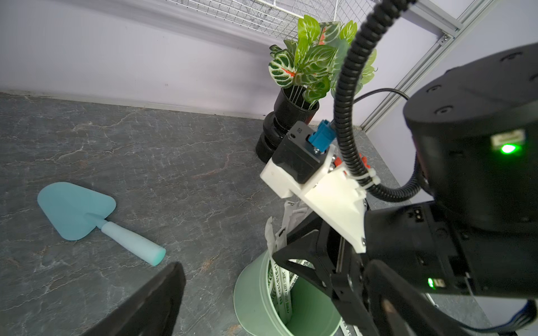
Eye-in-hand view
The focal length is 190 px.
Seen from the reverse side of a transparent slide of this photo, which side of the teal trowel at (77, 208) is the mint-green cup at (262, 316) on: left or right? left
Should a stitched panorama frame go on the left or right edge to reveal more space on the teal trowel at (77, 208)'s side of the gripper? left
